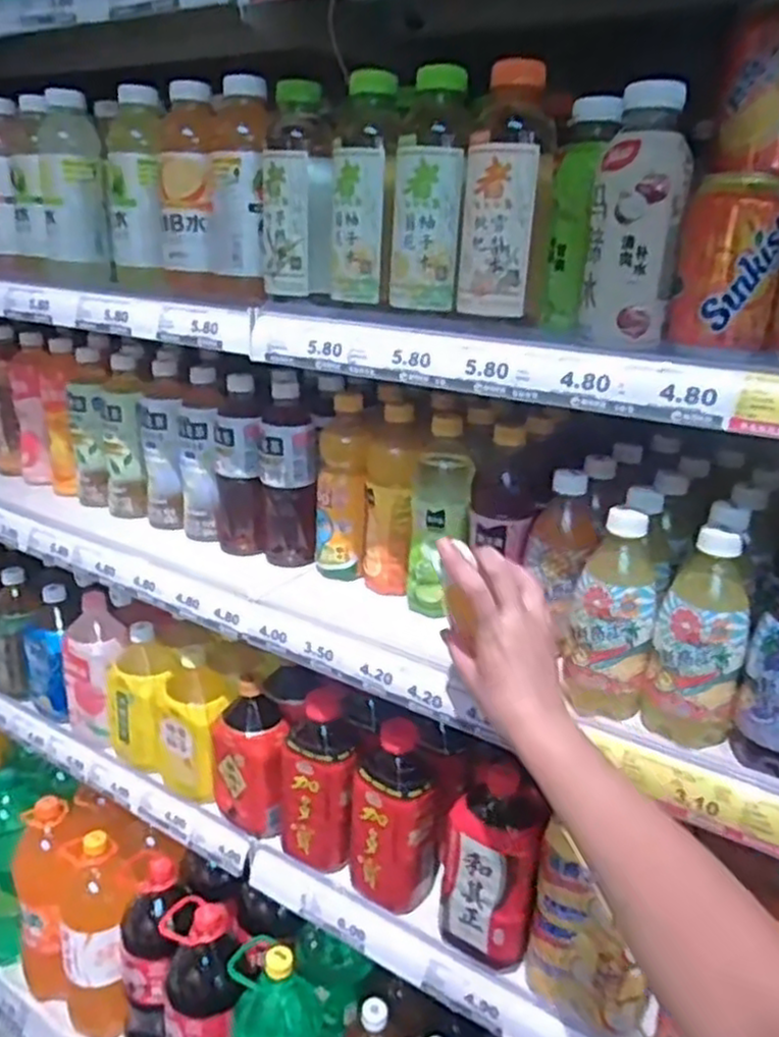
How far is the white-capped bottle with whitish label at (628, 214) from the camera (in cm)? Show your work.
Endpoints: (664, 79), (611, 348)
Actual size ≈ 19.3 cm
Size in pixels = √((664 − 611)² + (348 − 79)²) = 274 px
Focal length ≈ 750 px
Depth = focal length × actual size / size in pixels = 750 × 19.3 / 274 = 52.8 cm
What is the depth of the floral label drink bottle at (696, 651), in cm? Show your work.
Endpoints: (722, 530), (679, 744)
Actual size ≈ 17.2 cm
Size in pixels = √((722 − 679)² + (744 − 530)²) = 218 px
Depth = focal length × actual size / size in pixels = 750 × 17.2 / 218 = 59.2 cm
